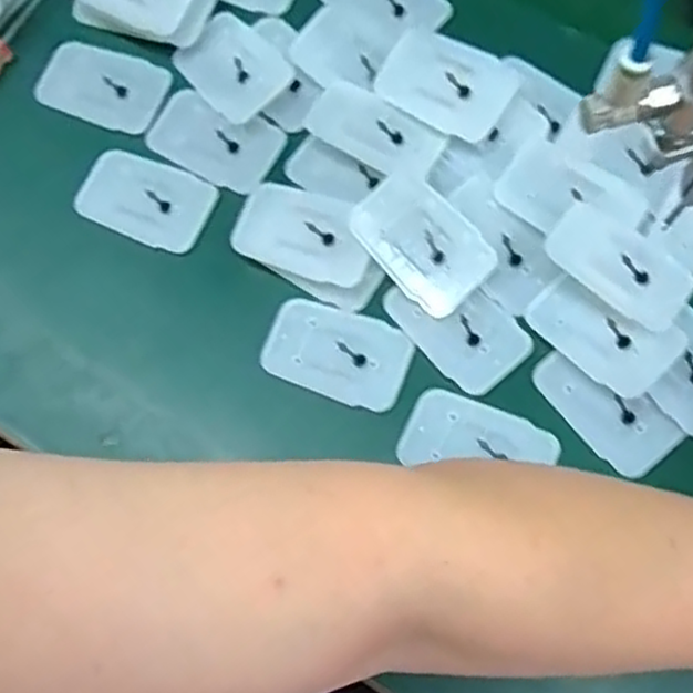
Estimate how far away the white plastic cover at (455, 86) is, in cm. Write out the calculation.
Edges: (389, 51), (502, 115)
Physical size ≈ 6.7 cm
Apparent size = √((502 − 389)² + (115 − 51)²) = 130 px
Focal length ≈ 800 px
Distance from the camera = focal length × physical size / apparent size = 800 × 6.7 / 130 = 41.2 cm
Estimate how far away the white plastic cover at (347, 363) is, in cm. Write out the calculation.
Edges: (270, 328), (404, 379)
Physical size ≈ 7.1 cm
Apparent size = √((404 − 270)² + (379 − 328)²) = 143 px
Distance from the camera = focal length × physical size / apparent size = 800 × 7.1 / 143 = 39.7 cm
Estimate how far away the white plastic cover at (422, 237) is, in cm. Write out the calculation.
Edges: (372, 192), (472, 292)
Physical size ≈ 7.1 cm
Apparent size = √((472 − 372)² + (292 − 192)²) = 141 px
Distance from the camera = focal length × physical size / apparent size = 800 × 7.1 / 141 = 40.3 cm
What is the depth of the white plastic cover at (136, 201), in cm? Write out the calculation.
Edges: (88, 174), (204, 226)
Physical size ≈ 6.7 cm
Apparent size = √((204 − 88)² + (226 − 174)²) = 127 px
Distance from the camera = focal length × physical size / apparent size = 800 × 6.7 / 127 = 42.2 cm
